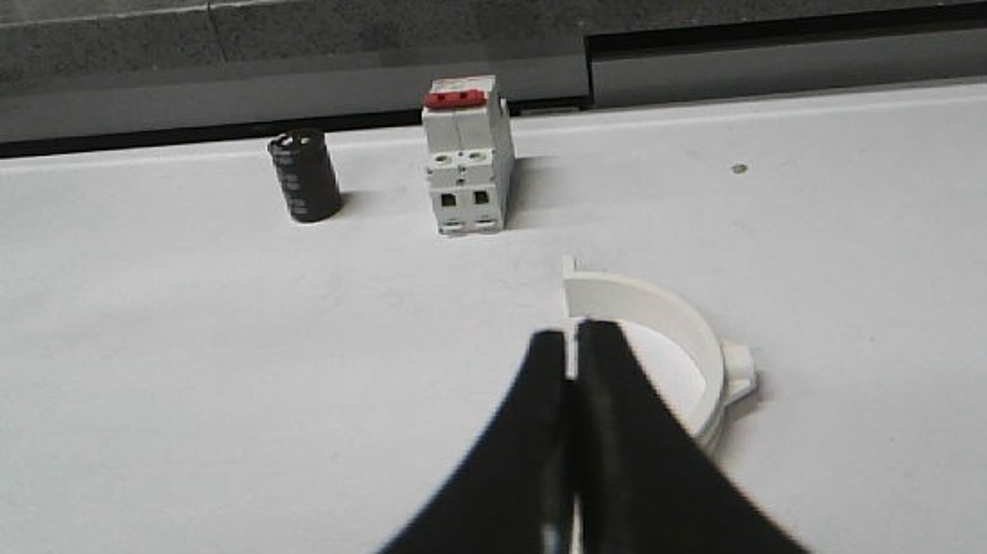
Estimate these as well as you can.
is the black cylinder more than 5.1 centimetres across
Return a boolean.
False
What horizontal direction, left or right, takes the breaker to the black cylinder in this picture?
Left.
